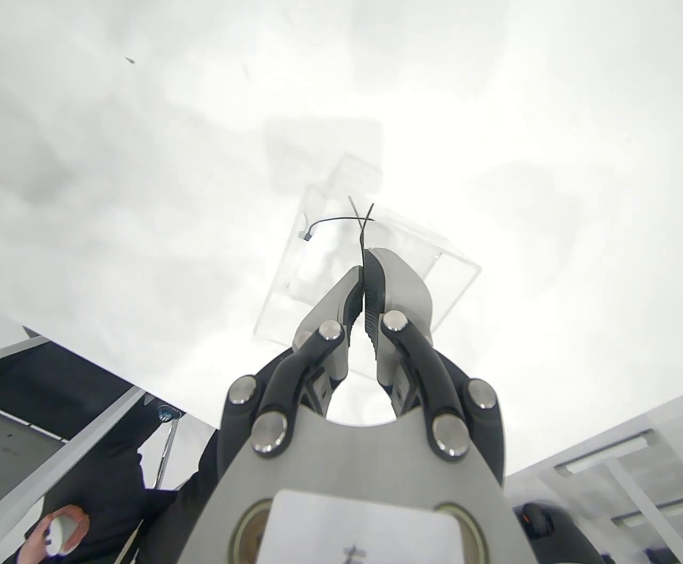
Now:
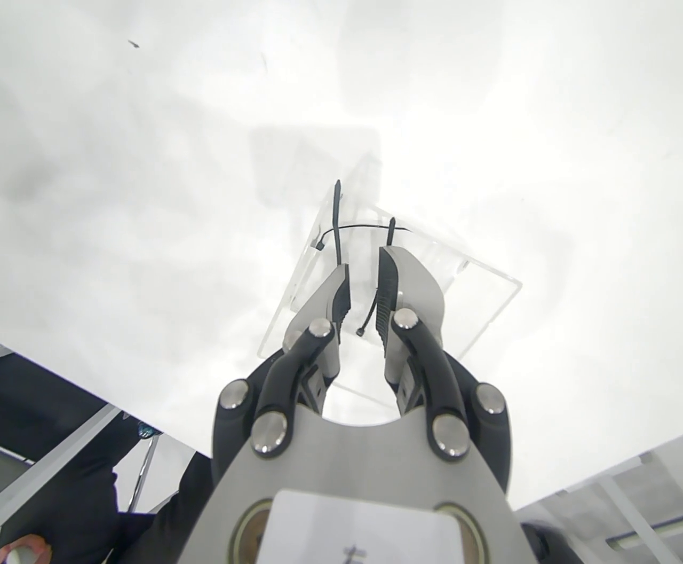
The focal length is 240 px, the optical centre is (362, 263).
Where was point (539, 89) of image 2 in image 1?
[498, 84]
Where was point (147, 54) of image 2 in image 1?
[141, 68]
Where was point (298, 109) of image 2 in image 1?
[278, 112]
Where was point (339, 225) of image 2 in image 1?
[326, 217]
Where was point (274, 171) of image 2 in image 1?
[260, 170]
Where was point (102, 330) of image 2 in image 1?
[119, 317]
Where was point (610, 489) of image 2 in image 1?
[616, 471]
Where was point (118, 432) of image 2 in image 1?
[140, 416]
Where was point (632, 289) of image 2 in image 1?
[599, 270]
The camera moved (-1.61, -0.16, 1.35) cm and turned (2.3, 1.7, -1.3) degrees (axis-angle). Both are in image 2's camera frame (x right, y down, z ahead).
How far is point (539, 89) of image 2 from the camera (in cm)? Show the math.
Same point in image 1: (498, 84)
Lens distortion: small
Corrected for the turn = (498, 84) rotated by (-2.3, -1.7, 1.3) degrees = (489, 104)
Disparity in x = 489 - 539 = -50 px
Pixels from centre = 489 - 362 = 127 px
Depth = (focal length × move right - pixels from centre × move ahead) / disparity = (240 × (-1.61) - 127 × 1.35) / (-50) = (-386.4 - 171.45) / (-50) = -557.85 / (-50) = 11.2 cm
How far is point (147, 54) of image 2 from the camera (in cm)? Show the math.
Same point in image 1: (141, 68)
Lens distortion: small
Corrected for the turn = (141, 68) rotated by (-2.3, -1.7, 1.3) degrees = (139, 74)
Disparity in y = 74 - 54 = 20 px
Pixels from centre = 74 - 263 = -189 px
Depth = (focal length × move down - pixels from centre × move ahead) / disparity = (240 × (-0.16) - (-189) × 1.35) / 20 = (-38.4 - (-255.15)) / 20 = 216.75 / 20 = 10.8 cm
